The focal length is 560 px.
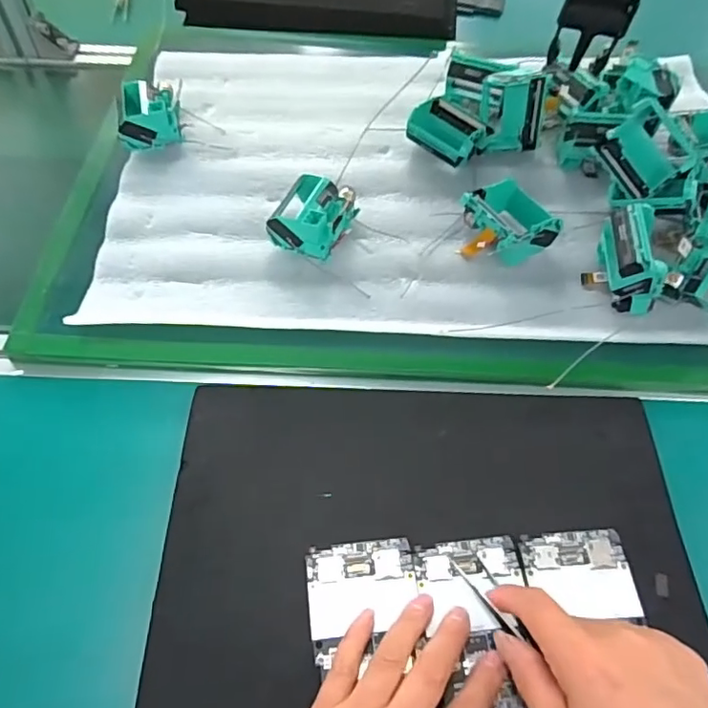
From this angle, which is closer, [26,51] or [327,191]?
[327,191]

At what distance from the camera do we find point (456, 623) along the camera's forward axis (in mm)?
319

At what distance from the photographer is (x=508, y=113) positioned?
59.2cm

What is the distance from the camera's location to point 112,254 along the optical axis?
1.590 feet

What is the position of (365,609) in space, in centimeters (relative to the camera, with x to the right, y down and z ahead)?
(0.7, 15.4, 32.7)

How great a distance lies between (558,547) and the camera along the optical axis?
1.171 ft

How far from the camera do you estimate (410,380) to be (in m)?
0.42

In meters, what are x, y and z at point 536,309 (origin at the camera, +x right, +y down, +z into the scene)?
(0.147, -0.036, 0.454)

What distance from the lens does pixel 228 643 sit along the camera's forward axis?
32.3 centimetres

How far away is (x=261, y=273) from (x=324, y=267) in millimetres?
54

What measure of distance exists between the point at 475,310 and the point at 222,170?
0.28 metres

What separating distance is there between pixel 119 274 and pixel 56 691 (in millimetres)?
528

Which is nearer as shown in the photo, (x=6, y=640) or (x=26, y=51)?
(x=6, y=640)

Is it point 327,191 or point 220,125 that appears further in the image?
point 220,125

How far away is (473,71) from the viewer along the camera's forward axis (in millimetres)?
580

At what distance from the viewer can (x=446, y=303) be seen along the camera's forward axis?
0.46m

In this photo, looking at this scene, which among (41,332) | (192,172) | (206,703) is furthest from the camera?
(192,172)

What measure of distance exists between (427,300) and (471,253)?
64 mm

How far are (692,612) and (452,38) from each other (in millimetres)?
696

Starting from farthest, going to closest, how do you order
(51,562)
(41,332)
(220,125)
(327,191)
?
(51,562), (220,125), (327,191), (41,332)

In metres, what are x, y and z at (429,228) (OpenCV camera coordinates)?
(0.069, -0.114, 0.517)

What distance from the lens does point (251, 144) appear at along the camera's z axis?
1.916ft

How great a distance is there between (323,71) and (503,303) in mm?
386
